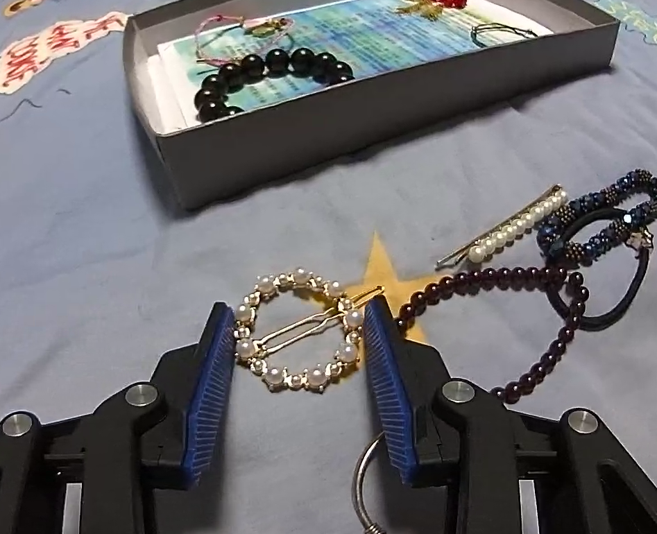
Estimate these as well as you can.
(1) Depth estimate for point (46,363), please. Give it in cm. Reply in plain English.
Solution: The distance from the camera to point (46,363) is 11.5cm.
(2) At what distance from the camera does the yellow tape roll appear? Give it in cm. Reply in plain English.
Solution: I don't see a yellow tape roll.
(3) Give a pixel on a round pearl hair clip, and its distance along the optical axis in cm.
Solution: (300,341), 12.9cm
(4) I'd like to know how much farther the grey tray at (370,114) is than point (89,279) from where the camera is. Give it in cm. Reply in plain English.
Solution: Compared with point (89,279), the grey tray at (370,114) is farther from the lens by 2.6cm.
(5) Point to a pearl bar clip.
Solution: (517,229)
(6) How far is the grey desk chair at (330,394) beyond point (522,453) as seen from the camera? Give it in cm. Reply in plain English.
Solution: I can't tell, because I don't see any grey desk chair.
